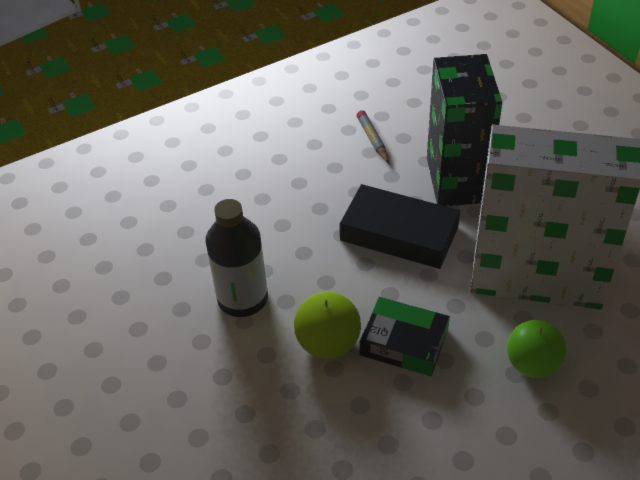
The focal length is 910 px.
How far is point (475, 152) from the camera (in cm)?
110.8
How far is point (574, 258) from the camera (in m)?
1.001
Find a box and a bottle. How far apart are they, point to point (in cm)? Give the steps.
Box: at (404, 336), depth ≈ 100.7 cm
Bottle: at (236, 261), depth ≈ 99.5 cm
Gap in the image plane ≈ 20.3 cm
Depth gap = 100.7 - 99.5 = 1.2 cm
Distance = √(gap in the image plane² + depth gap²) = √(20.3² + 1.2²) = 20.3 cm
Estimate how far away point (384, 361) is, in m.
1.016
